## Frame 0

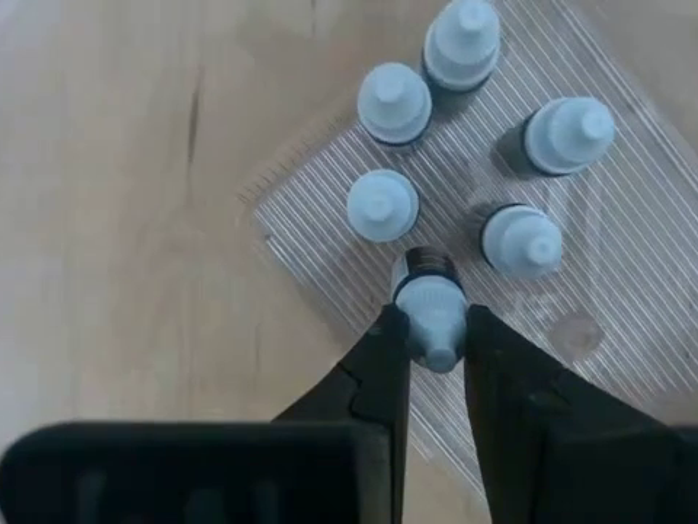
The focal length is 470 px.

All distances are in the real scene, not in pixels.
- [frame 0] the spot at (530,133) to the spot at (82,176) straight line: 134 millimetres
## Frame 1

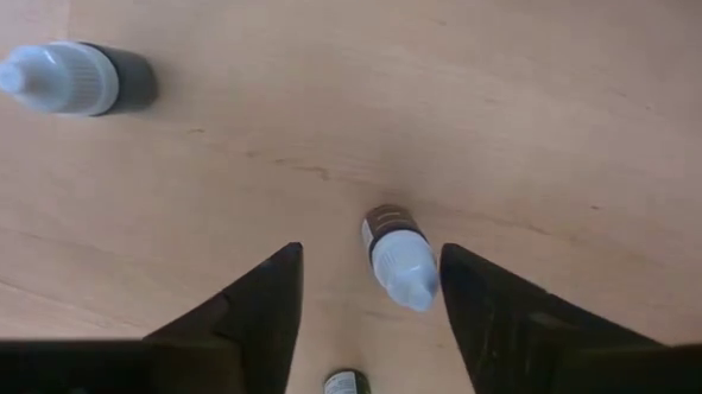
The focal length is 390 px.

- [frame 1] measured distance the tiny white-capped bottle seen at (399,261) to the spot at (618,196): 91 millimetres
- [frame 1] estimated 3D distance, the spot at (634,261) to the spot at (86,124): 194 millimetres
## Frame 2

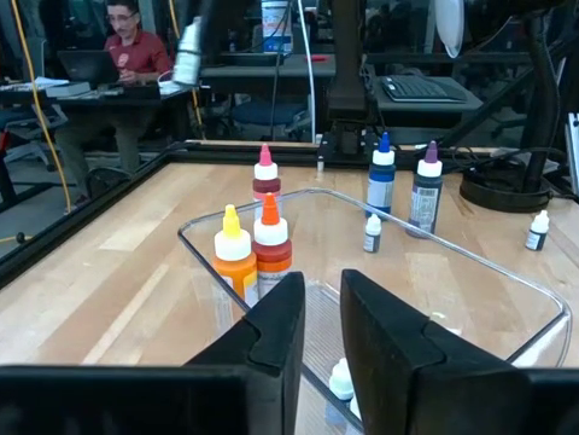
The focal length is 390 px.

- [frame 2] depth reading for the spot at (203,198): 624 millimetres
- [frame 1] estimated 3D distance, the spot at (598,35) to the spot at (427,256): 90 millimetres
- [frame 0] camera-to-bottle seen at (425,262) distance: 120 millimetres
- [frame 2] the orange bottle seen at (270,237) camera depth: 316 millimetres
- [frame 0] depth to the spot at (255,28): 142 millimetres
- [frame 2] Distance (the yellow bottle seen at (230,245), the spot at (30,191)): 2872 millimetres
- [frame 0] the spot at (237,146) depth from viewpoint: 147 millimetres
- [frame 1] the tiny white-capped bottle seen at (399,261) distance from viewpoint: 96 millimetres
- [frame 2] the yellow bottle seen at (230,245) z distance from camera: 298 millimetres
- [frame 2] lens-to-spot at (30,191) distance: 2607 millimetres
